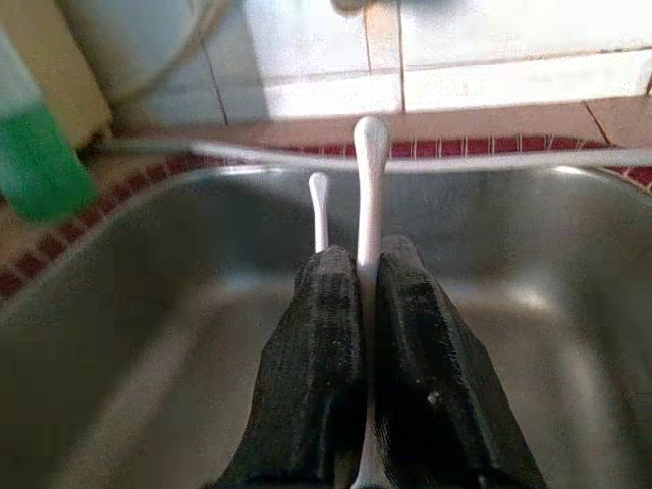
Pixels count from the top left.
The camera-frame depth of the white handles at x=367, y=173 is 9 cm.
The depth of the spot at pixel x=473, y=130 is 32 cm.
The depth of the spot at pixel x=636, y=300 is 22 cm.
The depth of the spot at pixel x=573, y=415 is 27 cm.
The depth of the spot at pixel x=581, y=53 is 31 cm.
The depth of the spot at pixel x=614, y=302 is 24 cm.
